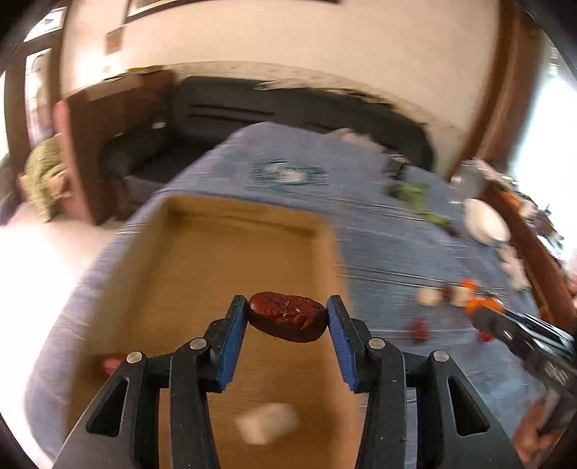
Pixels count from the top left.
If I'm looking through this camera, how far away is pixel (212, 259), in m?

0.231 m

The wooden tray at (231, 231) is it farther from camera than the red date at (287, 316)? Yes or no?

yes

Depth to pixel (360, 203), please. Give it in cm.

38.0 cm

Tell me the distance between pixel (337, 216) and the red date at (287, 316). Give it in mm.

255 mm

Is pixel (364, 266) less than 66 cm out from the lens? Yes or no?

yes

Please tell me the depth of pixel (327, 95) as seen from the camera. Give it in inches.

43.6 in

